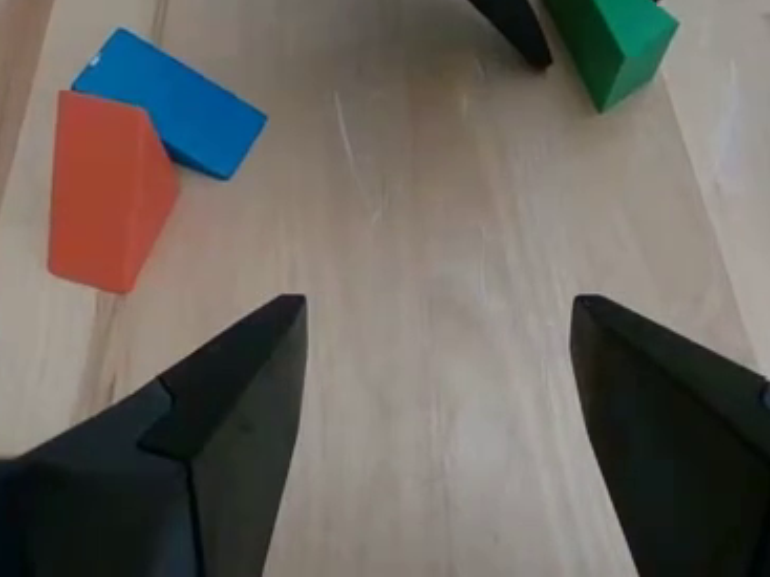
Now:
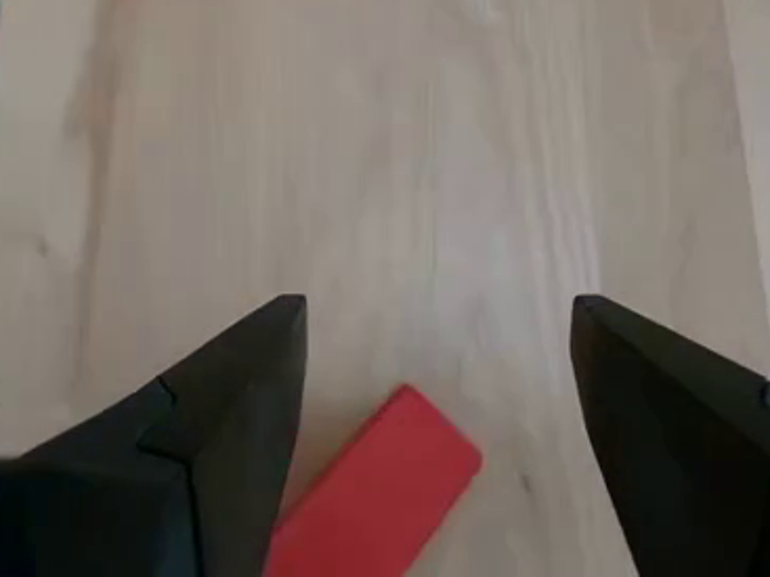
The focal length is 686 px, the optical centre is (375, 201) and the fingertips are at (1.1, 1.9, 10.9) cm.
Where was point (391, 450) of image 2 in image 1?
out of view
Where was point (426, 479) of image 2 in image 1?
out of view
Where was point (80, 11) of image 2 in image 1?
[77, 335]
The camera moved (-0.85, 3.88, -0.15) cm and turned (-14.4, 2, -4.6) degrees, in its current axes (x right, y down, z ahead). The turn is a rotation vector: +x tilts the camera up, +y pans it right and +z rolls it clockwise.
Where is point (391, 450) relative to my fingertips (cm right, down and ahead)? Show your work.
In image 1: out of view, so can't triangulate
Depth by eye: about 16.5 cm
Right of the camera = (x - centre x) * depth / focal length = (391 - 375) * 16.5 / 686 = 0.4 cm
Down from the camera = (y - centre y) * depth / focal length = (450 - 201) * 16.5 / 686 = 6.0 cm
Offset = (right, down, depth) - fingertips = (0.4, 6.0, 16.5) - (1.1, 1.9, 10.9) = (-0.7, 4.1, 5.6) cm
Between the fingers? no
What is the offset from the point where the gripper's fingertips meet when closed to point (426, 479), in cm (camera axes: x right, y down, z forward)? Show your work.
In image 1: out of view, so can't triangulate
Depth by eye: about 16.5 cm
Right of the camera = (x - centre x) * depth / focal length = (426 - 375) * 16.5 / 686 = 1.2 cm
Down from the camera = (y - centre y) * depth / focal length = (479 - 201) * 16.5 / 686 = 6.7 cm
Offset = (right, down, depth) - fingertips = (1.2, 6.7, 16.5) - (1.1, 1.9, 10.9) = (0.1, 4.8, 5.6) cm
Between the fingers? no
